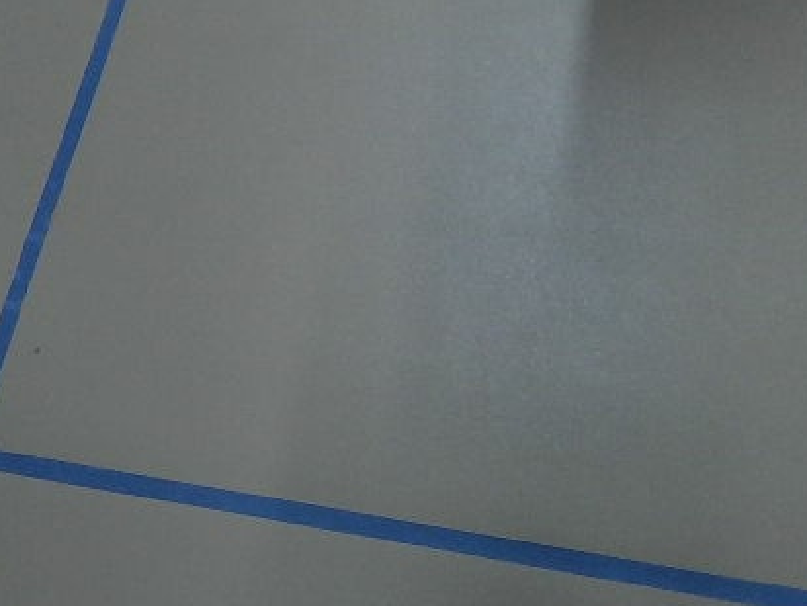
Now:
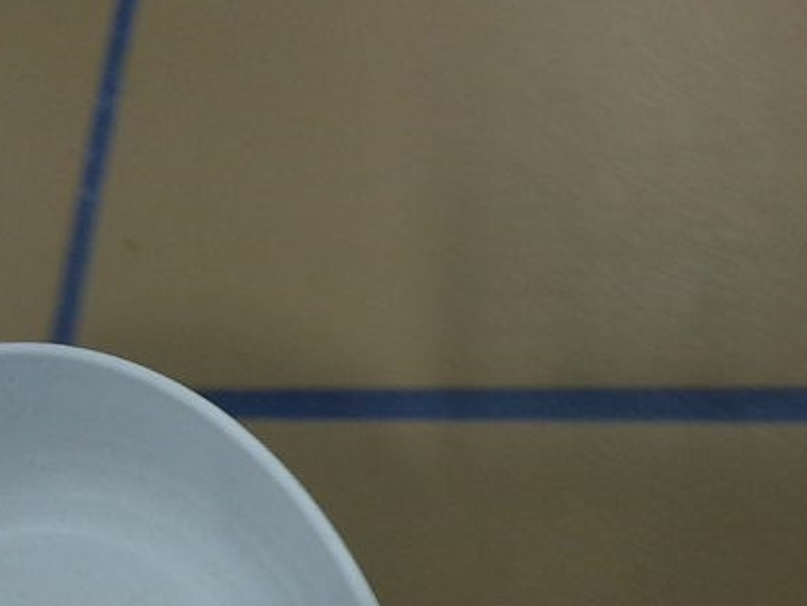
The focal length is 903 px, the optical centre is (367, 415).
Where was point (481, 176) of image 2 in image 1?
[294, 358]
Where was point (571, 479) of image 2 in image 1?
[313, 574]
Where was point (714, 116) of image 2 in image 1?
[445, 347]
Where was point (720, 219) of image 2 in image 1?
[434, 418]
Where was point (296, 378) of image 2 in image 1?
[149, 477]
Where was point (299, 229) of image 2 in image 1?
[168, 371]
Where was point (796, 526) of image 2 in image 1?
out of view
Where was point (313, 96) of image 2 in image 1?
[192, 275]
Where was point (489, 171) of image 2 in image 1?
[300, 355]
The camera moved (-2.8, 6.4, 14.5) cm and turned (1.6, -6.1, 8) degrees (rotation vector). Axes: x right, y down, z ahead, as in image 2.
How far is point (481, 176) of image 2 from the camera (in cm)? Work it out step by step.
Same point in image 1: (294, 358)
Lens distortion: small
Corrected for the turn = (294, 358) rotated by (-1.6, 6.1, -8) degrees = (385, 387)
Parallax in y = 387 - 176 = 211 px
Pixels from centre = 387 - 415 = -28 px
Depth = (focal length × move down - pixels from centre × move ahead) / parallax = (903 × 6.4 - (-28) × 14.5) / 211 = (5779.2 - (-406)) / 211 = 6185.2 / 211 = 29.3 cm
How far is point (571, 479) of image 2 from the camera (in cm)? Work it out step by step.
Same point in image 1: (313, 574)
Lens distortion: small
Corrected for the turn = (313, 574) rotated by (-1.6, 6.1, -8) degrees = (433, 599)
Parallax in x = 433 - 571 = -138 px
Pixels from centre = 433 - 367 = 66 px
Depth = (focal length × move right - pixels from centre × move ahead) / parallax = (903 × (-2.8) - 66 × 14.5) / (-138) = (-2528.4 - 957) / (-138) = -3485.4 / (-138) = 25.3 cm
